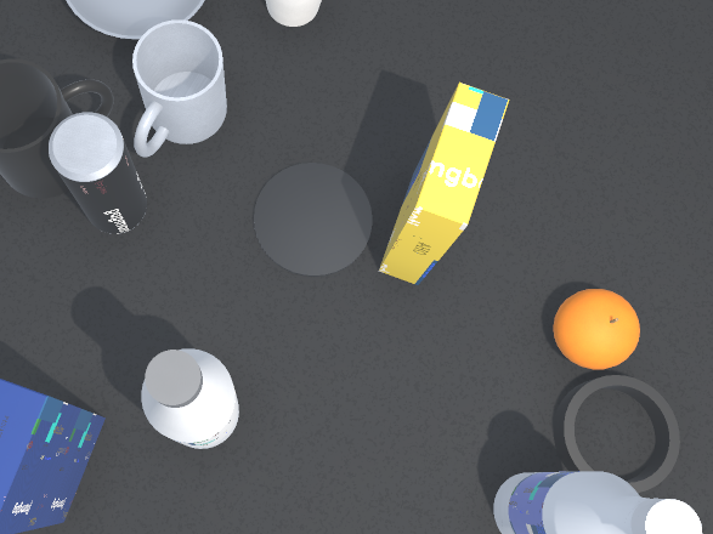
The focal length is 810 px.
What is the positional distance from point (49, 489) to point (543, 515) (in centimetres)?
33.2

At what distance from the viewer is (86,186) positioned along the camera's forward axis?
0.56 metres

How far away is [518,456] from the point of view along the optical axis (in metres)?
0.67

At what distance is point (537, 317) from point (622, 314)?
0.247 ft

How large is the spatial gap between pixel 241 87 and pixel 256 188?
0.319ft

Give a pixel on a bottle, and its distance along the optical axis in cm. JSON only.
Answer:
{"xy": [592, 518], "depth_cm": 49.8}

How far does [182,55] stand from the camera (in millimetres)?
693

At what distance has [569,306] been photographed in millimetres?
665

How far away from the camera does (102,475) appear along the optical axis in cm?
63.0

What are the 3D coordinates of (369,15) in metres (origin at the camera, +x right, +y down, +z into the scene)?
(0.012, -0.234, 0.760)

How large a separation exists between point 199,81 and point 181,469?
338 mm

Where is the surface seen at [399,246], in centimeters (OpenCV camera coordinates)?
(3.2, -1.5, 62.1)

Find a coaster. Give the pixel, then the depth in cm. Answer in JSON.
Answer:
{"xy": [312, 219], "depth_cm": 70.0}

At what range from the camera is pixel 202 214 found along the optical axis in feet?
2.27

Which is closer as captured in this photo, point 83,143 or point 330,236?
point 83,143

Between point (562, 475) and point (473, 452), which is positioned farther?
point (473, 452)

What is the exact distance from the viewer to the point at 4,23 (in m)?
0.72

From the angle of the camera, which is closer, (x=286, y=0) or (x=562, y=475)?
(x=562, y=475)

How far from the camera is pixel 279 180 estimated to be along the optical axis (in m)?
0.70
